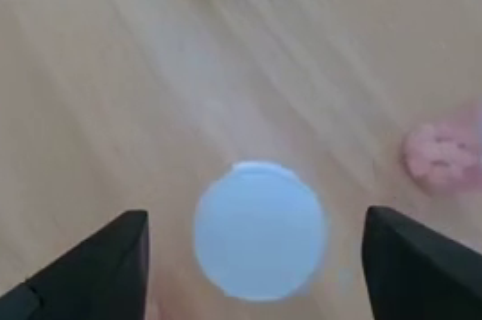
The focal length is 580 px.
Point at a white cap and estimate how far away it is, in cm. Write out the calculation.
Pixel: (260, 220)
Edges: (259, 163), (259, 301)
Size in pixels = 301 - 163 = 138 px
Actual size ~ 2.6 cm
Depth = focal length * actual size / size in pixels = 580 * 2.6 / 138 = 10.9 cm
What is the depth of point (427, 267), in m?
0.080
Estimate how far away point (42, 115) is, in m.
0.176
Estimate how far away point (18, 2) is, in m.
0.181
